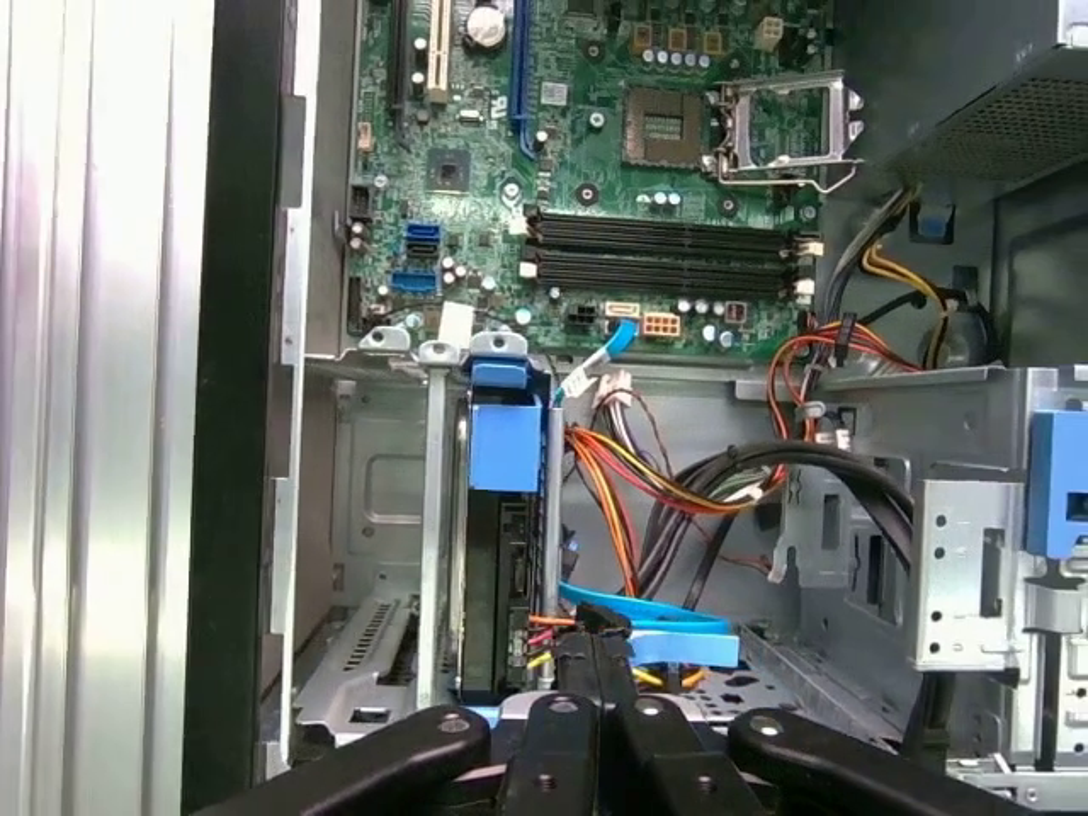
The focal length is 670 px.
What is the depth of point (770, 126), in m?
0.356
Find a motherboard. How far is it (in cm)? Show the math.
Pixel: (538, 140)
Endpoints: (352, 157), (788, 182)
Size in pixels = sqrt((788 - 352)^2 + (182 - 157)^2) = 437 px
Actual size: about 22.3 cm
Depth = focal length * actual size / size in pixels = 670 * 22.3 / 437 = 34.2 cm
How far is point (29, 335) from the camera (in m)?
0.343
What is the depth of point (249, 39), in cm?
18.2
